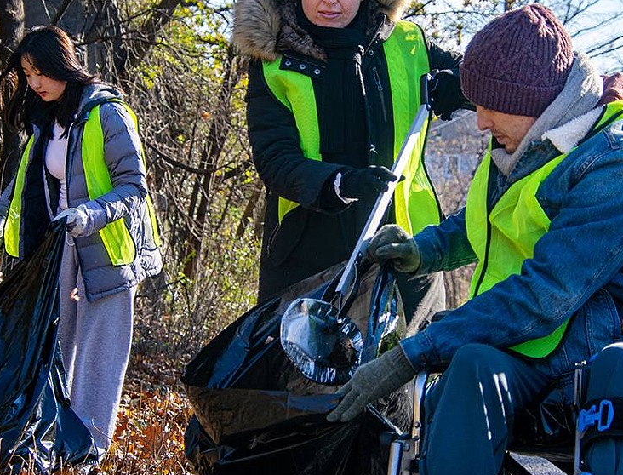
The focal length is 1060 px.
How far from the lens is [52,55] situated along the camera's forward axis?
466cm

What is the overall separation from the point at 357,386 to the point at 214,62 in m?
7.72

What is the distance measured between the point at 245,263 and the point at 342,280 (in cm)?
699

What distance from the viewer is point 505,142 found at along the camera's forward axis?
2.75 meters

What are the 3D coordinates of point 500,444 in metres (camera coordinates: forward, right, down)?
(2.33, 0.42, 0.46)

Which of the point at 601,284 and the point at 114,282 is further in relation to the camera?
the point at 114,282

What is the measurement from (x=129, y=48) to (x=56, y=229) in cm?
493

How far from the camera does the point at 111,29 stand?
9.12 m

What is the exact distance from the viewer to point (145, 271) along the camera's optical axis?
4.80 m

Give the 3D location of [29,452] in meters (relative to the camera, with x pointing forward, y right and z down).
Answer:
(3.96, -1.04, 0.79)

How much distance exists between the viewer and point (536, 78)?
2.60 m

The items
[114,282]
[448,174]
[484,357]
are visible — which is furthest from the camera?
[448,174]

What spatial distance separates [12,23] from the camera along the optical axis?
29.0 ft

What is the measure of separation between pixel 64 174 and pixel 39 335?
0.80 m

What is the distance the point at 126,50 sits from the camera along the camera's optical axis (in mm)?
8964

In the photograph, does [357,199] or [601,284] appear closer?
[601,284]

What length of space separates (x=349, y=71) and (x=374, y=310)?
3.57ft

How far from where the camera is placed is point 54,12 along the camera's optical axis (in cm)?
949

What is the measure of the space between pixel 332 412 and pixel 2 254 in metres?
5.56

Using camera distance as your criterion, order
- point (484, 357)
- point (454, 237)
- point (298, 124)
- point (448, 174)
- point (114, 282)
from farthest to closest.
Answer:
point (448, 174) > point (114, 282) > point (298, 124) > point (454, 237) > point (484, 357)

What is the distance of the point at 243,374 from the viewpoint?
9.39 ft

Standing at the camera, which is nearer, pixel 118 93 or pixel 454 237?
pixel 454 237

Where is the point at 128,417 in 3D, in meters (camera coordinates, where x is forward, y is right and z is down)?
(5.62, -0.96, 0.94)
